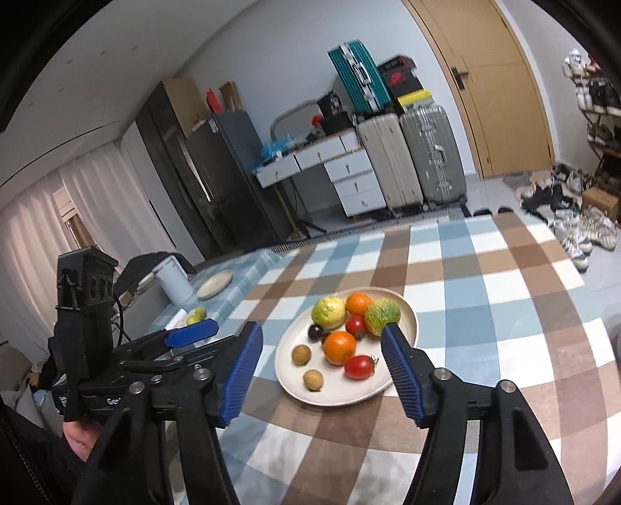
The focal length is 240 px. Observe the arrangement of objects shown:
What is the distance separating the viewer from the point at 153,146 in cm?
236.2

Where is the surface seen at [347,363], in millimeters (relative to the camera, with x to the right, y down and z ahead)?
(32, 114, 270)

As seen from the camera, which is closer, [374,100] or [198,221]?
[374,100]

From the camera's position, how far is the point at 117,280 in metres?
1.473

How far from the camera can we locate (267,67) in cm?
188.9

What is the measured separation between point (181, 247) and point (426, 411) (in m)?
3.862

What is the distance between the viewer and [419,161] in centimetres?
157.2

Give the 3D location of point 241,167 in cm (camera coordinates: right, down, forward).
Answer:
(-78.5, -100.3, 211.1)

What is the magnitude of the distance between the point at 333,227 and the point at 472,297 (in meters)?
2.058

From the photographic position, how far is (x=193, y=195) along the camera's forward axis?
264.6 cm

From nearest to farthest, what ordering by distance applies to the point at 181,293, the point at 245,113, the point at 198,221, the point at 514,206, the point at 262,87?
the point at 181,293 → the point at 514,206 → the point at 262,87 → the point at 245,113 → the point at 198,221

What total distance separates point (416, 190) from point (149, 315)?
2.087 meters

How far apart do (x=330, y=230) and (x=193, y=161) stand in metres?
1.792

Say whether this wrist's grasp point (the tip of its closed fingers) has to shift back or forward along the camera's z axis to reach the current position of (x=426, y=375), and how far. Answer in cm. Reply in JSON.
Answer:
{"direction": "back", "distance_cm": 5.1}

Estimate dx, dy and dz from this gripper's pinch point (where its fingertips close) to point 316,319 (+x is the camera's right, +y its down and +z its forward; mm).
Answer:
(-9, 41, 229)

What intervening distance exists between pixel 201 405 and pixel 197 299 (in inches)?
45.31

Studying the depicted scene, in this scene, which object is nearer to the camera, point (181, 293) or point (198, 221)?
point (181, 293)

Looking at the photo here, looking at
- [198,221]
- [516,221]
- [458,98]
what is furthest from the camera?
[198,221]

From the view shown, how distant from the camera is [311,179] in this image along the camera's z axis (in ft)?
8.113

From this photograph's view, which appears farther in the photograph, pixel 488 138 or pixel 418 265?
pixel 488 138

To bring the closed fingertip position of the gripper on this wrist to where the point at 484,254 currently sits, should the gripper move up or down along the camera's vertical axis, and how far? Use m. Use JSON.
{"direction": "up", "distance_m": 0.063}

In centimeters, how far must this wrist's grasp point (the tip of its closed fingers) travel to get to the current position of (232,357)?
5.5

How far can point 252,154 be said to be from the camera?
2258mm

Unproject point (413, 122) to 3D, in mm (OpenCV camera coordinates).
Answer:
(675, -1073, 1410)

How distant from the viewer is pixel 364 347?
0.315m

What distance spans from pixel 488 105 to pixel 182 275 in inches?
116.40

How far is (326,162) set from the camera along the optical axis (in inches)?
72.64
